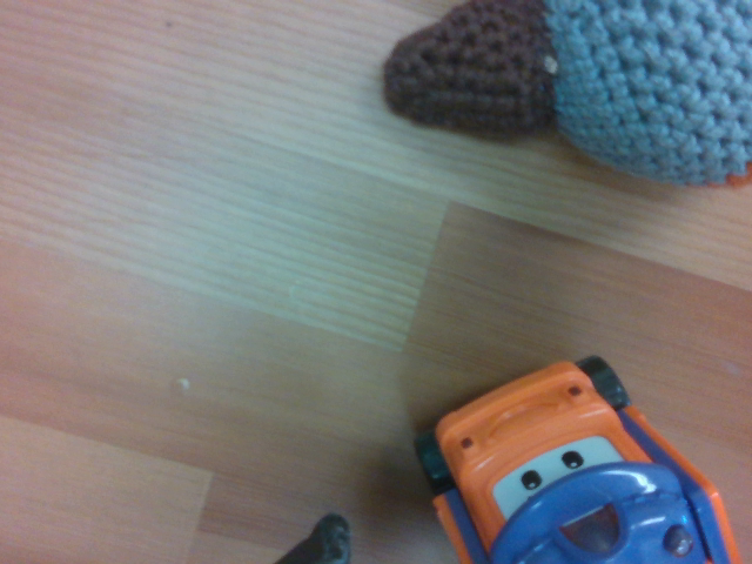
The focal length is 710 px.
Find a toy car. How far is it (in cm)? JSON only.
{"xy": [549, 472], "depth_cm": 14.3}
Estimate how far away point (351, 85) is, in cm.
19.4
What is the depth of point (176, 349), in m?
0.192
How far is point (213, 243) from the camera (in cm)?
19.2
